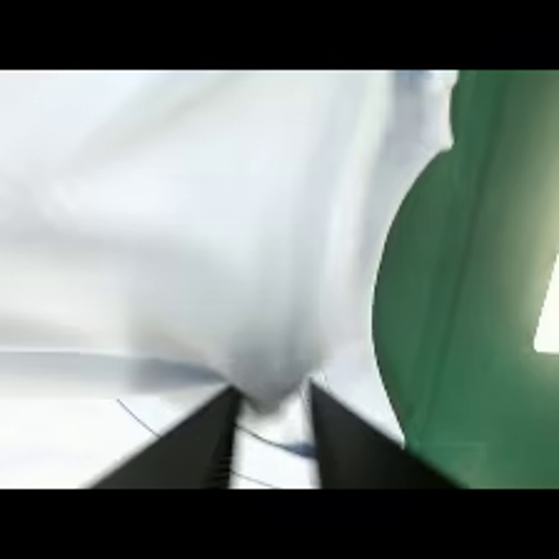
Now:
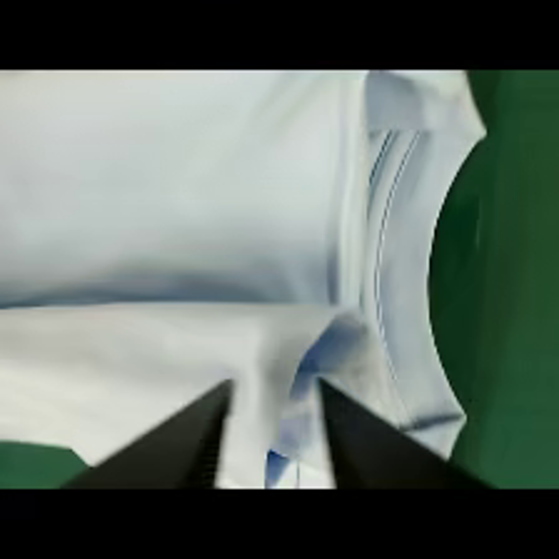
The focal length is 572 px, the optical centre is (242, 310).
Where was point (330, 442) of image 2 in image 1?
on the gripper
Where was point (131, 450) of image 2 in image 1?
on the gripper
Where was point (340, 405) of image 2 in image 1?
on the gripper
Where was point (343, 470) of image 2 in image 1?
on the gripper
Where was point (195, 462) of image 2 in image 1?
on the gripper
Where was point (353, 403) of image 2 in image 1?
on the gripper
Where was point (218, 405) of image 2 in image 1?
on the gripper
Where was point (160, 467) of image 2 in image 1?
on the gripper
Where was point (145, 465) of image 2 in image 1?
on the gripper
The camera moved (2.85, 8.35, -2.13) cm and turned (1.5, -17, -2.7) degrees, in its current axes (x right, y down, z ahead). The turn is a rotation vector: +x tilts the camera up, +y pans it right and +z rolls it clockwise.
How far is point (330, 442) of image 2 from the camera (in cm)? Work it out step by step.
In image 1: it moves with the camera, so can't triangulate
Estimated depth ≈ 14.6 cm
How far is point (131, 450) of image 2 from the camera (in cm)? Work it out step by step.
In image 1: it moves with the camera, so can't triangulate
Estimated depth ≈ 12.0 cm
